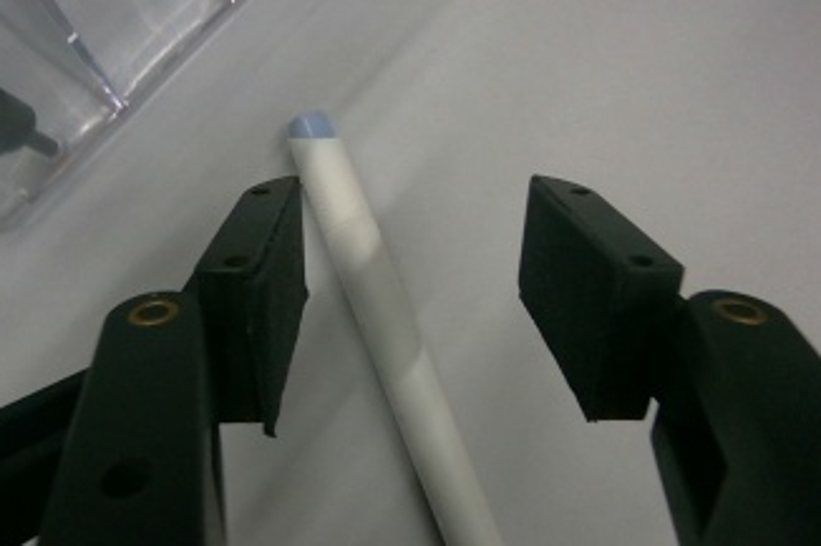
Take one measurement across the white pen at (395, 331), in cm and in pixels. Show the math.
Real size: about 1.2 cm
Opposite edges: (366, 344), (415, 324)
Size in the image = sqrt((415 - 366)^2 + (344 - 324)^2) = 53 px
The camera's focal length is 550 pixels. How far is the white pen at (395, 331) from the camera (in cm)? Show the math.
Distance = focal length * real size / size in the image = 550 * 1.2 / 53 = 12.5 cm
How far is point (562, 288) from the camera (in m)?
0.091
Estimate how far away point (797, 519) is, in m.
0.046
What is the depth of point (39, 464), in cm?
6.1
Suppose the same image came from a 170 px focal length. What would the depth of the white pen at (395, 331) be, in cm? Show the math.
Distance = focal length * real size / size in the image = 170 * 1.2 / 53 = 3.8 cm
